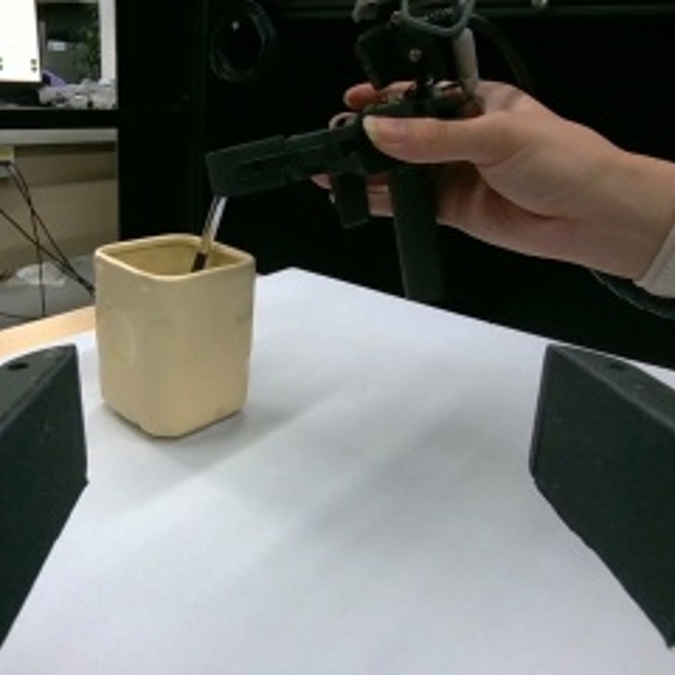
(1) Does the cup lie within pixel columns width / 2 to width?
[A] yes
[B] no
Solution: [B] no
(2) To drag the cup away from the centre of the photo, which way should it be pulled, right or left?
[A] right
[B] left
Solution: [B] left
